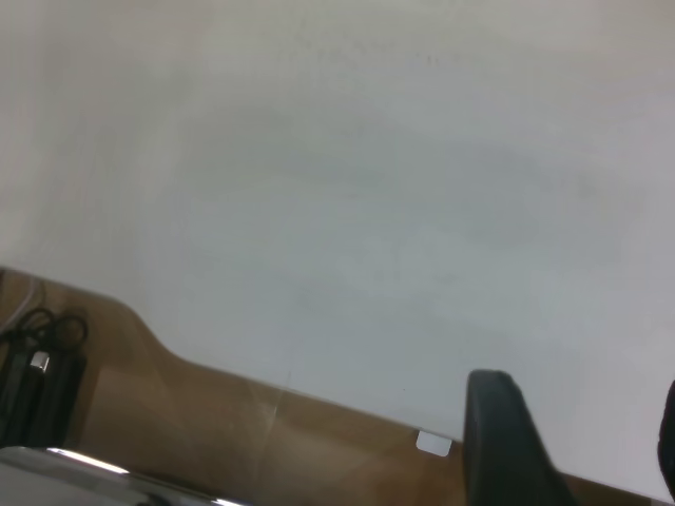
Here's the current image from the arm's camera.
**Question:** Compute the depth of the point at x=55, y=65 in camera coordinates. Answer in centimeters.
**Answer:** 46.8 centimeters.

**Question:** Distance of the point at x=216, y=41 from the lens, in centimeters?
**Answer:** 47.2 centimeters.

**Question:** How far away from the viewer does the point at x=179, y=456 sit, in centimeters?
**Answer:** 130.9 centimeters.

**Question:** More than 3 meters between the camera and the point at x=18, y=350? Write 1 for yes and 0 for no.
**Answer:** 0

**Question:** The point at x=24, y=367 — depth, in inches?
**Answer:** 51.4 inches.

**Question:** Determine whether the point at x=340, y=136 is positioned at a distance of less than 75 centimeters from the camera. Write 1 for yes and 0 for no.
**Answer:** 1

